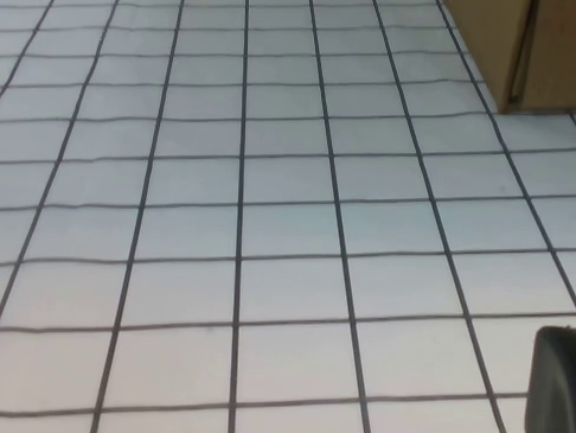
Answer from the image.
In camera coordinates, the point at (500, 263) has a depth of 0.32m.
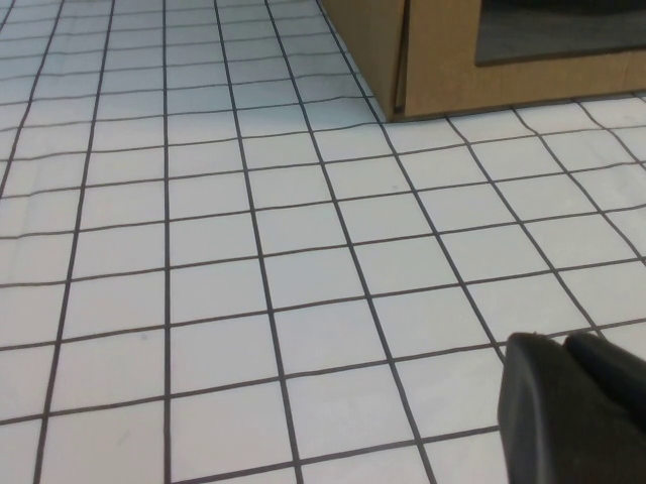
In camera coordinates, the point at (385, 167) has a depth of 0.38m.
